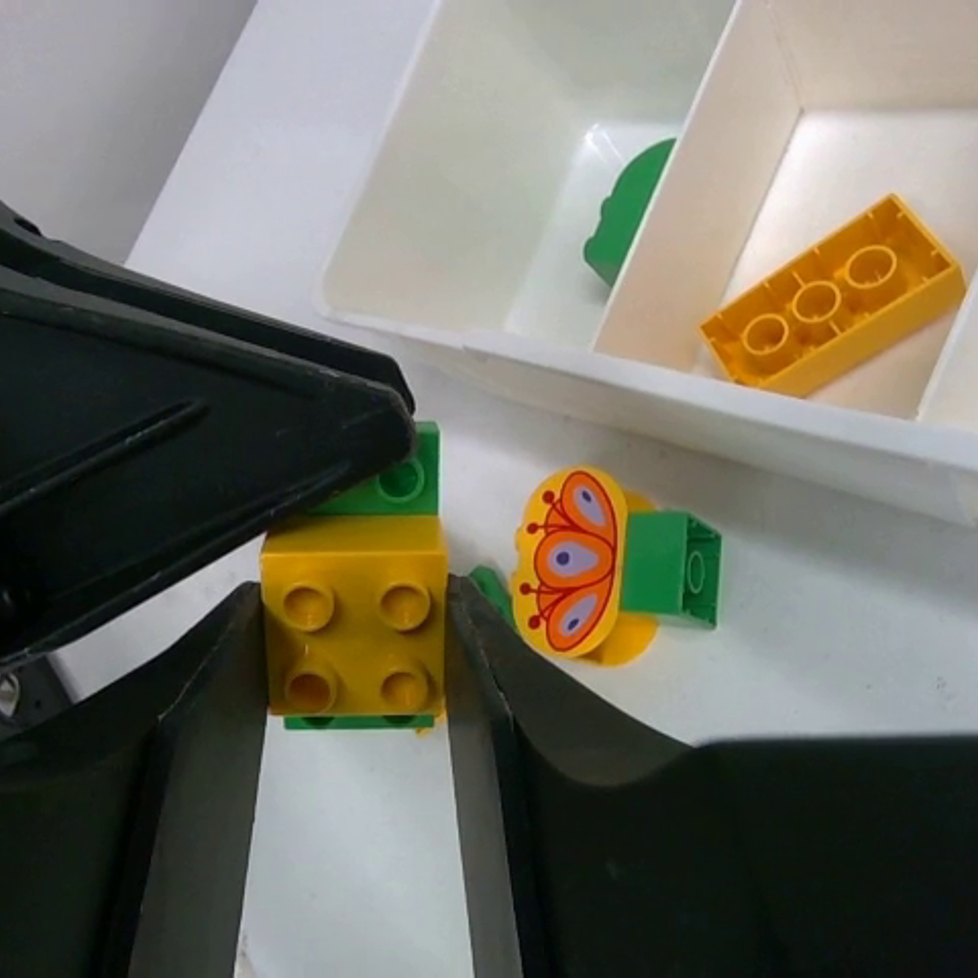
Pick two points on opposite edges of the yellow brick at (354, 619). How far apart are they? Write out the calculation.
Actual size: about 3.4 cm
Endpoints: (354, 518), (354, 714)
Size in the image = 714 - 518 = 196 px
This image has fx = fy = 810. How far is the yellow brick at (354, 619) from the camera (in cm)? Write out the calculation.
Distance from the camera = focal length * actual size / size in the image = 810 * 3.4 / 196 = 14.1 cm
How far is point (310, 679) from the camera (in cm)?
13.9
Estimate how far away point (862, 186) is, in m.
0.255
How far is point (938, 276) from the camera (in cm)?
21.1
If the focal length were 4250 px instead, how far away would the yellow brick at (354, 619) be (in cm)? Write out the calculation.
Distance from the camera = focal length * actual size / size in the image = 4250 * 3.4 / 196 = 73.7 cm
